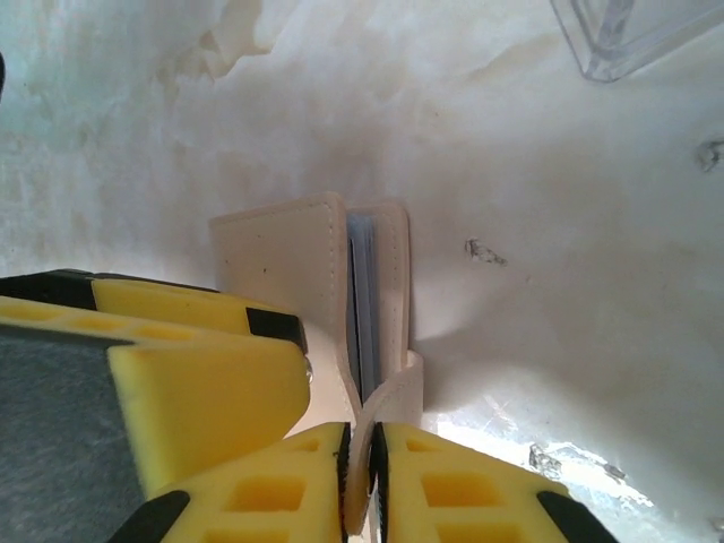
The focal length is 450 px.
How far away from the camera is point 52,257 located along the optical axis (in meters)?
0.314

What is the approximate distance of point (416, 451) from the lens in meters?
0.076

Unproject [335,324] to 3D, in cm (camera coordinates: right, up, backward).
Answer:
(-0.8, -1.4, -12.9)

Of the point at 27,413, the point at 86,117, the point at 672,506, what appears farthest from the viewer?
the point at 86,117

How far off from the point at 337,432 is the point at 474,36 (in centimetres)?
9.9

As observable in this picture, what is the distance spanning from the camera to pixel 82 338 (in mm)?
69

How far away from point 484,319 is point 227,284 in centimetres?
9.0

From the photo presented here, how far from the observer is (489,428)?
0.385 ft

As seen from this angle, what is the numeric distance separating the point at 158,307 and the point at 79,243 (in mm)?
196

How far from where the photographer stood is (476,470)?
7.0 centimetres

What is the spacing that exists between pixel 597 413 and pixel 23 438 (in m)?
0.109

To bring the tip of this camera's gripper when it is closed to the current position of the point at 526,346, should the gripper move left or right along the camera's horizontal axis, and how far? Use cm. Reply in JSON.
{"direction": "right", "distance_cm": 4.0}

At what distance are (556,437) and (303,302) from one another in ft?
0.253

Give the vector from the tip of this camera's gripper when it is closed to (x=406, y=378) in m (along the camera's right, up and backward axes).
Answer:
(0.011, 0.009, -0.022)

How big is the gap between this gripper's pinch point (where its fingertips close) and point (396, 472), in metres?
0.025

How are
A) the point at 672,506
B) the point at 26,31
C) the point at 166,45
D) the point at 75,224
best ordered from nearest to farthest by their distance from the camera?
1. the point at 672,506
2. the point at 166,45
3. the point at 75,224
4. the point at 26,31

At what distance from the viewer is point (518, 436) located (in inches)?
4.43

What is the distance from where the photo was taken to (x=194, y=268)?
19.9 centimetres

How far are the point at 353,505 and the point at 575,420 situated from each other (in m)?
0.057

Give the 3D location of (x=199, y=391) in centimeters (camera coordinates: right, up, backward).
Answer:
(-2.8, -2.0, -7.5)

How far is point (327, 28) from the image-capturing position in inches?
5.47

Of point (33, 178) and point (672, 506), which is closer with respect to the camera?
point (672, 506)

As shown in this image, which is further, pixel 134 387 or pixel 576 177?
pixel 576 177

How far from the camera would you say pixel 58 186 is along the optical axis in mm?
295

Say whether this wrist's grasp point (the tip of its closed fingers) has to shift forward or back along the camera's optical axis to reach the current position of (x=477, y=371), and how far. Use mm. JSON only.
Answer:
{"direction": "forward", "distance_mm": 25}

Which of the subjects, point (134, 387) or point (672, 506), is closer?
point (134, 387)

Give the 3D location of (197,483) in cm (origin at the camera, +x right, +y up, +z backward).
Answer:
(-2.5, -3.1, -6.7)
